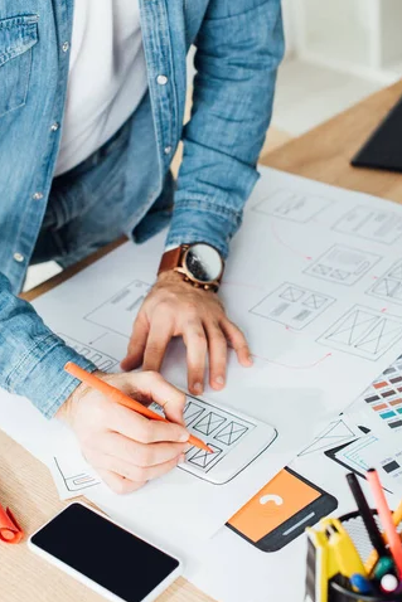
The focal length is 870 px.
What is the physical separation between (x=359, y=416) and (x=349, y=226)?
1.50 feet

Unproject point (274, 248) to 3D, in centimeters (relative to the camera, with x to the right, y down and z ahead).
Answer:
(11, -8, 133)

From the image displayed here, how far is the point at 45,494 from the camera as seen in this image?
94 cm

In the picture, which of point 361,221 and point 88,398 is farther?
point 361,221

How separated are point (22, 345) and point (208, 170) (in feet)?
1.59

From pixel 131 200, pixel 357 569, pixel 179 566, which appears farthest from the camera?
pixel 131 200

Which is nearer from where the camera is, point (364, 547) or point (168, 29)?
point (364, 547)

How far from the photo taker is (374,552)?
69 centimetres

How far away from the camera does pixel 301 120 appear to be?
351 cm

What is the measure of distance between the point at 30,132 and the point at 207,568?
2.19 ft

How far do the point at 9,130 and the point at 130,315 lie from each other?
310 millimetres

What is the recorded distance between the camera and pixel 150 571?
829 millimetres

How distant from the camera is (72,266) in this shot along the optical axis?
136 centimetres

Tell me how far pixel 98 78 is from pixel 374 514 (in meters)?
0.76

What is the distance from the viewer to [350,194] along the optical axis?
56.8 inches

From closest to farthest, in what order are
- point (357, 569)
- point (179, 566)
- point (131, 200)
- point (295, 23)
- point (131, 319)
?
point (357, 569)
point (179, 566)
point (131, 319)
point (131, 200)
point (295, 23)

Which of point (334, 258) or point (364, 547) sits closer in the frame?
point (364, 547)

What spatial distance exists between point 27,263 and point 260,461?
60 cm

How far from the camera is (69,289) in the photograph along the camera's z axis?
1.30 meters

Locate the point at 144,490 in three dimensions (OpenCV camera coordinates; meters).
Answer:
(-0.06, 0.20, 0.93)

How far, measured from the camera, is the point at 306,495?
885mm

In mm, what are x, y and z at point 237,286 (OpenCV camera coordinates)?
(52, -21, 1251)

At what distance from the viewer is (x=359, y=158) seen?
1.52 meters
